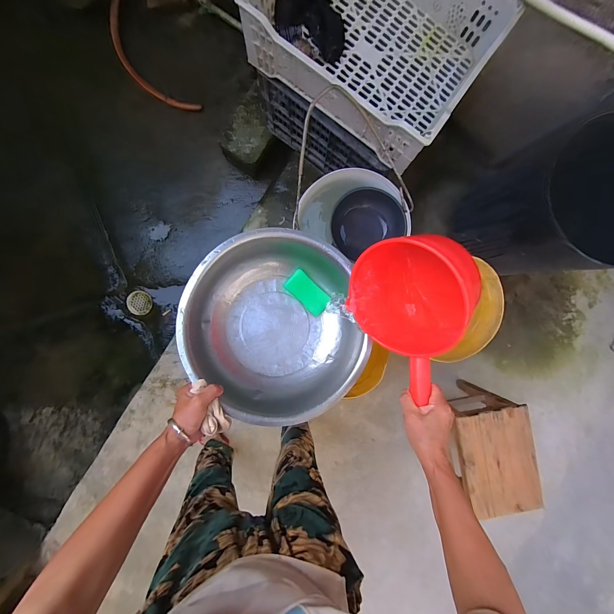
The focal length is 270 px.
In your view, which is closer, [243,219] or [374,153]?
[374,153]

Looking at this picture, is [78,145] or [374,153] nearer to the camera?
[374,153]

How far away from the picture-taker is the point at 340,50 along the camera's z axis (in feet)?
2.312

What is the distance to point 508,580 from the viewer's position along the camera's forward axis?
1.037 feet

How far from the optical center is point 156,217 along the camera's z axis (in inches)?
47.55

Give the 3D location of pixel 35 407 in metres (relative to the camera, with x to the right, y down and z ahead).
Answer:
(-1.263, 0.467, 1.243)

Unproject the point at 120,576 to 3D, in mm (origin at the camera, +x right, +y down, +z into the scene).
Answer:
(-713, 1032, 1023)

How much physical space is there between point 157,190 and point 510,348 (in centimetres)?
167.0

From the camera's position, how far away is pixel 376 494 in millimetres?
1128

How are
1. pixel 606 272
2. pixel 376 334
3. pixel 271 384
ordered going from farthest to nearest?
pixel 606 272 > pixel 271 384 > pixel 376 334

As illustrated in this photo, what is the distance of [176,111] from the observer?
1.126m

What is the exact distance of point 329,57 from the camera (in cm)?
70.0

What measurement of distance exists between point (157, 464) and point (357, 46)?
1.036 meters

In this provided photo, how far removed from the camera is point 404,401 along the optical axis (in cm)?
42.4

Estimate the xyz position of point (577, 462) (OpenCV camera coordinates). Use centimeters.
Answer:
(119.8, 68.7, 118.3)

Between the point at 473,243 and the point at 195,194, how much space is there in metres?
1.143

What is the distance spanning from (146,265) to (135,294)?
0.143m

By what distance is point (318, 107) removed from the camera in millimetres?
722

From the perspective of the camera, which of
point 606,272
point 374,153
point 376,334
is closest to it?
point 376,334

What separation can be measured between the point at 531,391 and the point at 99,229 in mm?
2061

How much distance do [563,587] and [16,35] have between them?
349.7 centimetres

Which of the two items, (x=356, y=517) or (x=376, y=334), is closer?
(x=376, y=334)

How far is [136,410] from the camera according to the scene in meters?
1.080
